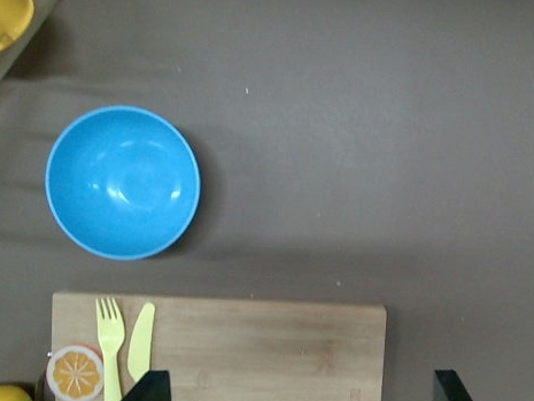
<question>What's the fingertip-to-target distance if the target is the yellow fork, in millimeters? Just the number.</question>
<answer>338</answer>
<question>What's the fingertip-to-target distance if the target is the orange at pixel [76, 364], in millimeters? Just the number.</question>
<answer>368</answer>
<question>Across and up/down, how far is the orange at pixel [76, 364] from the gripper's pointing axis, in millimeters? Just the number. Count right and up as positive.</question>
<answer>[-239, -110]</answer>
